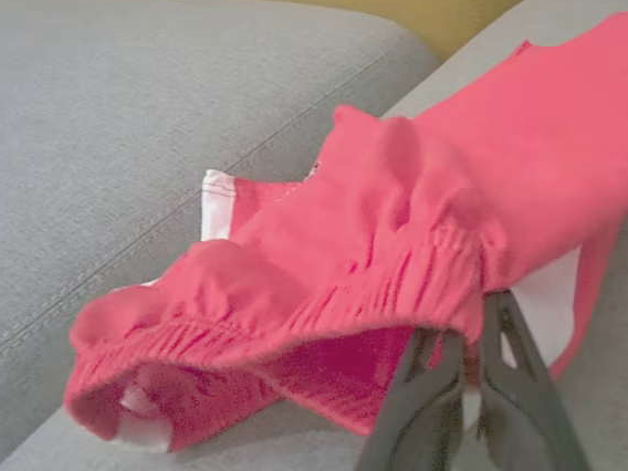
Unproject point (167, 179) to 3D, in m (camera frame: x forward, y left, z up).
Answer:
(0.442, 0.103, 0.041)

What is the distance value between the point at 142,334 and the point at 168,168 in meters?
0.309

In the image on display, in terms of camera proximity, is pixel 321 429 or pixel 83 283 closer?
pixel 321 429

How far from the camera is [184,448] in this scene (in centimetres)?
20.5

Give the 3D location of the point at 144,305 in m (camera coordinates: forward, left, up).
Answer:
(0.159, 0.043, -0.019)

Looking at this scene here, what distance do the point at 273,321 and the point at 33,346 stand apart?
29.9 cm

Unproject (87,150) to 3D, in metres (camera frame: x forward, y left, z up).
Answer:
(0.472, 0.166, 0.064)

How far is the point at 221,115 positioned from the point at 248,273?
35.8cm

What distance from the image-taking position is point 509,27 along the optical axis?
43.8cm

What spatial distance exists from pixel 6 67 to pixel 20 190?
0.269 metres

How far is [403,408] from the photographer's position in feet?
0.241

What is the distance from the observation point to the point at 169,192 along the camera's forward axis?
436 mm

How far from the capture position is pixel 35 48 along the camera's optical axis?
687mm

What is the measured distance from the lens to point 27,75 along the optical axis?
0.617 metres

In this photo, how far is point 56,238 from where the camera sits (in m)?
0.415

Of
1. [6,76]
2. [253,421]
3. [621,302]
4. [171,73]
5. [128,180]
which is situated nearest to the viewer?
[621,302]

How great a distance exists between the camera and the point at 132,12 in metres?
0.740

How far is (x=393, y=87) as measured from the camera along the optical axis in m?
0.544

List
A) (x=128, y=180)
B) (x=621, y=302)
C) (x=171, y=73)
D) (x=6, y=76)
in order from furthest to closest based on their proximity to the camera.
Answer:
(x=6, y=76) > (x=171, y=73) > (x=128, y=180) > (x=621, y=302)

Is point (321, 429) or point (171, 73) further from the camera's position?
point (171, 73)

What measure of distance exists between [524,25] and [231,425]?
0.379 metres
